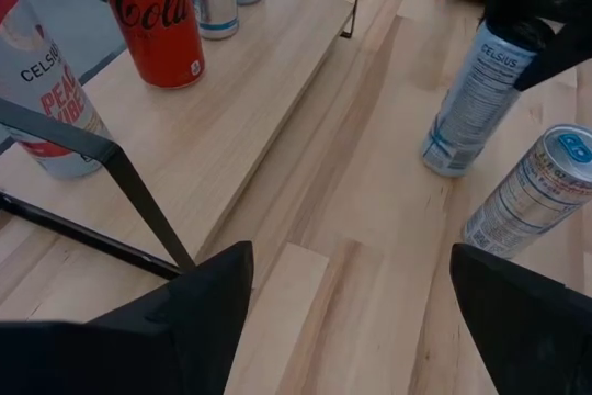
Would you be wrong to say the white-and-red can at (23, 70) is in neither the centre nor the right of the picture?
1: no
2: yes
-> 1
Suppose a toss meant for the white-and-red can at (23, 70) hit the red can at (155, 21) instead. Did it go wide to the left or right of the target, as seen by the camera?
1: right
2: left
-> 1
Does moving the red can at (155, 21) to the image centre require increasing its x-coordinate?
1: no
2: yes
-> 2
